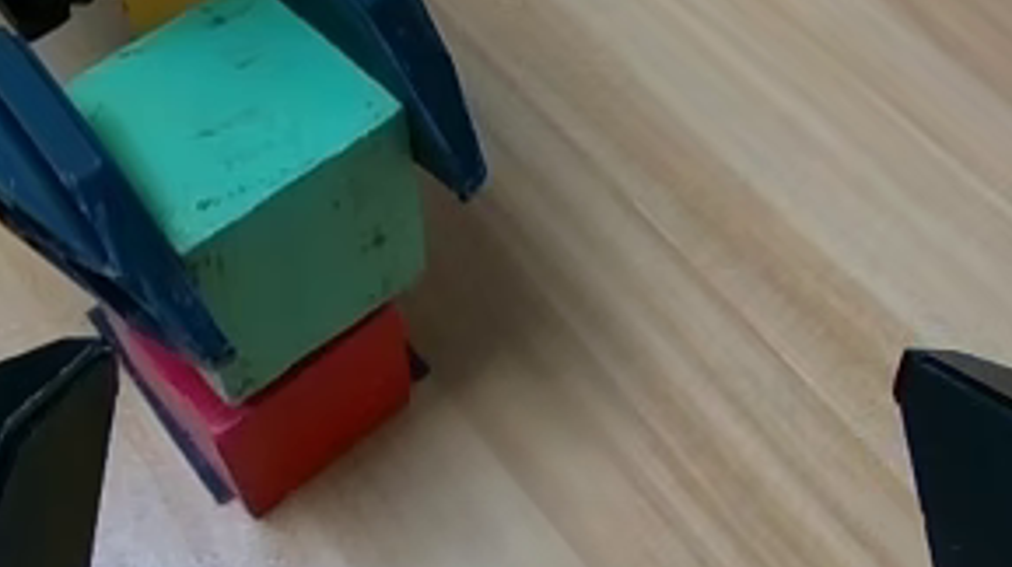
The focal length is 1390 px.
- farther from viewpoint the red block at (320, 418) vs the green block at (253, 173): red block
